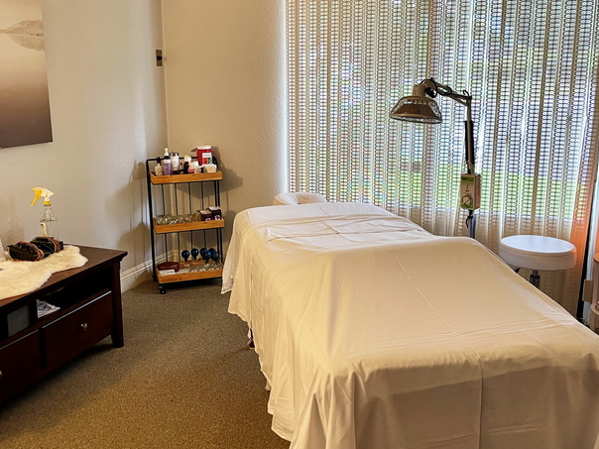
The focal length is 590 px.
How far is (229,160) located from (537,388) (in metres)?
2.75

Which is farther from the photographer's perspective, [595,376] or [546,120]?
[546,120]

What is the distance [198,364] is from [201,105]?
185 cm

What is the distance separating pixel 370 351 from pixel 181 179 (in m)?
2.36

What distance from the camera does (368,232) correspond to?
2553mm

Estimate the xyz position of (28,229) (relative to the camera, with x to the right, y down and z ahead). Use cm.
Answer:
(-138, 3, 293)

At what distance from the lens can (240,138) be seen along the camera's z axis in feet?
12.9

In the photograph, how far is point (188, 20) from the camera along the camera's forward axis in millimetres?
3819

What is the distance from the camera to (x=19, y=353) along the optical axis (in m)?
2.37

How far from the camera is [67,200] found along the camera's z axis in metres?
3.18

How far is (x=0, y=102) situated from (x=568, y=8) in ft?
9.63

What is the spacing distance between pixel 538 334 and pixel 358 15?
2.44 m

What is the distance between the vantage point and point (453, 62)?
3.42m

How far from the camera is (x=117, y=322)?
116 inches

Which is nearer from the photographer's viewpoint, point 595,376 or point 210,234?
point 595,376

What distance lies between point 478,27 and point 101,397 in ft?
9.02

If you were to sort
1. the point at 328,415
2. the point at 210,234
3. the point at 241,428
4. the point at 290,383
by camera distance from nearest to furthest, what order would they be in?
the point at 328,415 → the point at 290,383 → the point at 241,428 → the point at 210,234

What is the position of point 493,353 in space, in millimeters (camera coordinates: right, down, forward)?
(517, 344, 1616)

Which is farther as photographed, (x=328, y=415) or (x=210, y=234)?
(x=210, y=234)

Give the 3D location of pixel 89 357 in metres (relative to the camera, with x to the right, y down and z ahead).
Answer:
(-1.03, 0.65, 2.88)

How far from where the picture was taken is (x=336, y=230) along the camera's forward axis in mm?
2578

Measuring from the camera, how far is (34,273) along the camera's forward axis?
2.50m

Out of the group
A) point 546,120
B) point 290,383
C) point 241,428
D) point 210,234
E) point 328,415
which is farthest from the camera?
point 210,234
